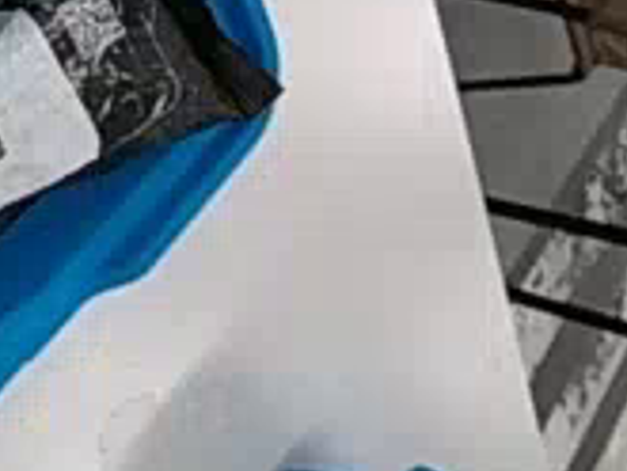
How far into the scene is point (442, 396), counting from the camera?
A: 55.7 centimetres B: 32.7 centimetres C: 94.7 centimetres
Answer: A
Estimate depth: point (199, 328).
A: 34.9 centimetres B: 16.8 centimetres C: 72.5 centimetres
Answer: A
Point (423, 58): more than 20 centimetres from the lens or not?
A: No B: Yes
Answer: B
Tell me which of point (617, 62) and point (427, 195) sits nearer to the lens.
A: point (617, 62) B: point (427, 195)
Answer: B
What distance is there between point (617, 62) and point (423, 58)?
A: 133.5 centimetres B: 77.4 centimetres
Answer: A
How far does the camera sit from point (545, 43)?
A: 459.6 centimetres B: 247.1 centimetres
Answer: B
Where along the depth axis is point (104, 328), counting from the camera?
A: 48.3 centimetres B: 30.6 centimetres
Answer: B
